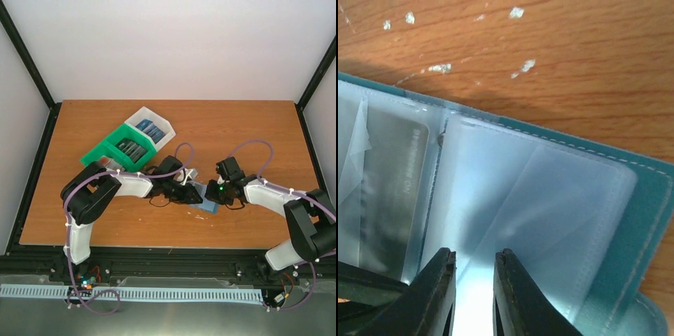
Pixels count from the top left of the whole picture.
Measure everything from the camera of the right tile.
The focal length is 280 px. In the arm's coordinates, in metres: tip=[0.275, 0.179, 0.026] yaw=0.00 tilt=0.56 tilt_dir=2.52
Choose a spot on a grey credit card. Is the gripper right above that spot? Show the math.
Grey credit card: at (390, 189)
Going straight down, the gripper lands at: (486, 251)
Gap right in the image ≈ -0.044 m
Gap up in the image ≈ 0.019 m
Image right, in the arm's axes = (cos(yaw), sin(yaw)) = (cos(0.00), sin(0.00)) = (1.000, 0.000)
Image up, in the arm's axes = (-sin(yaw), cos(yaw)) = (0.000, 1.000)
Move = gap right × image right + gap up × image up = -0.044 × (1.000, 0.000) + 0.019 × (0.000, 1.000) = (-0.044, 0.019) m
Target = tip + move = (0.275, 0.179) + (-0.044, 0.019) = (0.231, 0.198) m
Length of the move = √((-0.044)² + 0.019²) = 0.048 m
Lined up (within 0.02 m)? 0.048 ≥ 0.02, so no
